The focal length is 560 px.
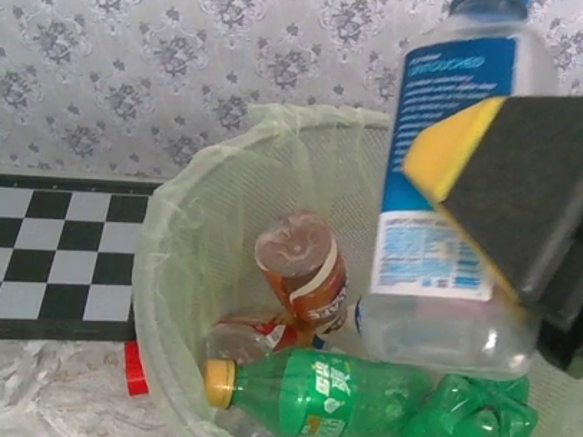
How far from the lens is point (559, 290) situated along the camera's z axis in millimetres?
136

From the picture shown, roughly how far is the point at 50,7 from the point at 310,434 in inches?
18.54

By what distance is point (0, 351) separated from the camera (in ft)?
1.813

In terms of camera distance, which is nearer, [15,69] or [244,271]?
[244,271]

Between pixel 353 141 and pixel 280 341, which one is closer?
pixel 353 141

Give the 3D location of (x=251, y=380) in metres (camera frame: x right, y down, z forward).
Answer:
(-0.026, 0.104, 0.359)

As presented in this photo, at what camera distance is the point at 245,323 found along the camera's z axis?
0.421m

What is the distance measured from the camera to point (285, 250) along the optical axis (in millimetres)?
397

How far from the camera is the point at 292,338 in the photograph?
438 mm

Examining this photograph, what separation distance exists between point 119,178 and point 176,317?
1.557ft

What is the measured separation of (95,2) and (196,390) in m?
0.449

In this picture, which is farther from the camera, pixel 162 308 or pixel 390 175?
pixel 162 308

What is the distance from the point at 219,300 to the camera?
42.8 centimetres

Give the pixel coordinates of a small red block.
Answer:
(136, 367)

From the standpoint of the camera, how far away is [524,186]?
145 mm

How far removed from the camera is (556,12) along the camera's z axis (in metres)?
0.553

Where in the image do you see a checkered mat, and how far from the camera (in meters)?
(13, 244), 0.586 meters

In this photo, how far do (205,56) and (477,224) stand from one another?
510mm

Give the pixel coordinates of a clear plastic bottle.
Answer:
(427, 251)

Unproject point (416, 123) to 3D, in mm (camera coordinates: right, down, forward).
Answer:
(42, -32, 190)
